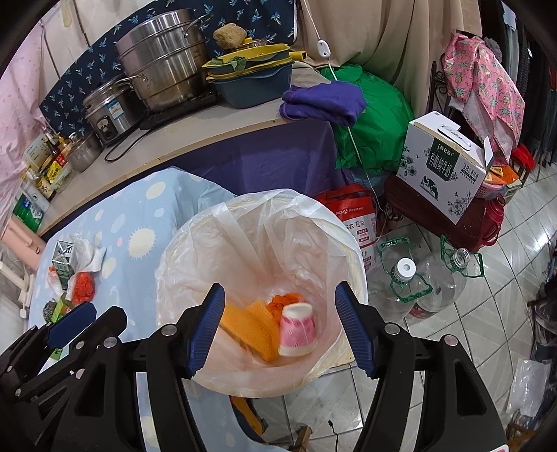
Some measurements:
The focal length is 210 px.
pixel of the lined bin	x=195, y=243
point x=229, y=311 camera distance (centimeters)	34.5
